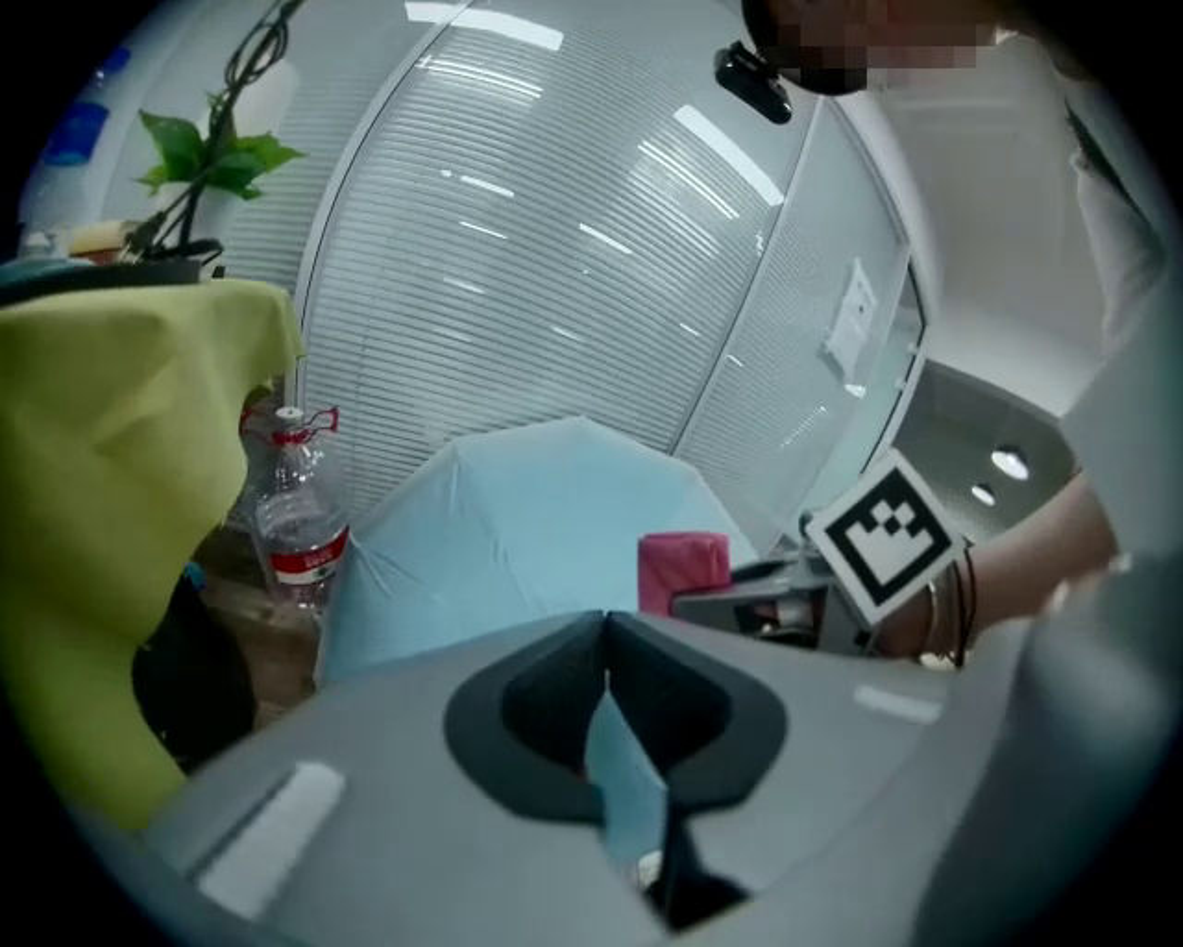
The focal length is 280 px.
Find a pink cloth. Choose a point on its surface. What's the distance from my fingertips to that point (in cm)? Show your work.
Where the fingertips would meet: at (613, 600), depth ~ 11.0 cm
Pink cloth: at (684, 566), depth ~ 20.7 cm
Ahead = object depth - fingertip depth = 20.7 - 11.0 = 9.7 cm
Right of the fingertips ~ 6.3 cm
Down from the fingertips ~ 2.1 cm
Straight-line distance = sqrt(ahead**2 + right**2 + down**2) = sqrt(9.7**2 + 6.3**2 + 2.1**2) = 11.8 cm
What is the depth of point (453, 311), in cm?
54.9
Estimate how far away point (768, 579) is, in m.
0.167
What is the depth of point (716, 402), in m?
0.924
